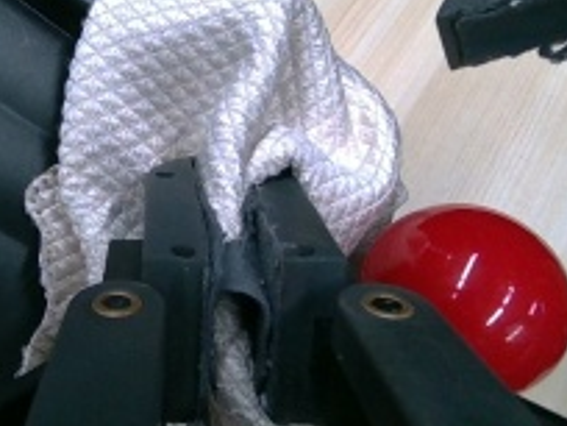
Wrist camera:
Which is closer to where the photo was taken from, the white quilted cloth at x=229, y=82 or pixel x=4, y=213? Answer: Should be the white quilted cloth at x=229, y=82.
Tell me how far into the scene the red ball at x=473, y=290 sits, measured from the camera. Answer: 7.6 centimeters from the camera.
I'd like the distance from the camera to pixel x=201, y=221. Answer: Roughly 8.6 centimeters from the viewpoint.
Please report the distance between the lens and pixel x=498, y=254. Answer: Pixel x=498, y=254 sits about 8.0 centimeters away.
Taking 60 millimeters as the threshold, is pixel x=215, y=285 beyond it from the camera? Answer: Yes
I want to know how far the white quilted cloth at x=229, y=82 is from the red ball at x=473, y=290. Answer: I'd say 5.0 centimeters.
